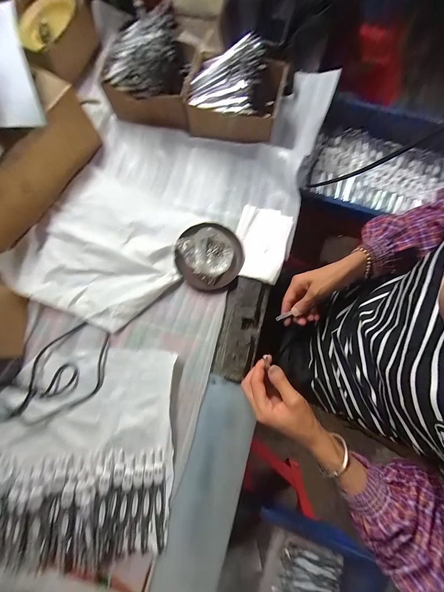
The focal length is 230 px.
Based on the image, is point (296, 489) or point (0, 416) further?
point (296, 489)

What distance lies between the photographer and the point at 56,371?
36.9 cm

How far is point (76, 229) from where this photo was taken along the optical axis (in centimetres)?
40.2

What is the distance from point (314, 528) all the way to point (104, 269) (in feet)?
1.97

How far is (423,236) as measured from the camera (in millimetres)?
346

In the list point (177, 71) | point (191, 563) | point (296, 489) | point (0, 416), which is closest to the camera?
point (191, 563)

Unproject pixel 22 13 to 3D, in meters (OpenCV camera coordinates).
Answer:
(-0.361, -0.510, 0.412)

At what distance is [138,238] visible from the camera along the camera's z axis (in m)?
0.41

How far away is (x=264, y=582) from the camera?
0.44 m

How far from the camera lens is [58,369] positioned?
14.56 inches

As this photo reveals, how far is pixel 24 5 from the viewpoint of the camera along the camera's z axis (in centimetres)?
39.9

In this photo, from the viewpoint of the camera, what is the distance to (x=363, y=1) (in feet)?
1.65

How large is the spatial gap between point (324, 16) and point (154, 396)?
0.77 m

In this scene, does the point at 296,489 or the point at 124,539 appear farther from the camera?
the point at 296,489

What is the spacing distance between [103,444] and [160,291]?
0.25 m

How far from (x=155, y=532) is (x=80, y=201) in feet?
1.77

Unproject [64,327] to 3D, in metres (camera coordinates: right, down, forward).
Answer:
(-0.260, 0.052, 0.378)

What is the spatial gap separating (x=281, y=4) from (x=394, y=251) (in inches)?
21.58

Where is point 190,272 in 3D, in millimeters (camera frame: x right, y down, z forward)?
(-54, -40, 391)

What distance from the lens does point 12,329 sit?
356 millimetres

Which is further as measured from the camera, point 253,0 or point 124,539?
point 253,0

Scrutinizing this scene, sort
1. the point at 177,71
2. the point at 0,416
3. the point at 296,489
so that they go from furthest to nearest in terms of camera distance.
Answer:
the point at 296,489, the point at 177,71, the point at 0,416

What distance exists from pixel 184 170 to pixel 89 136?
0.17 meters
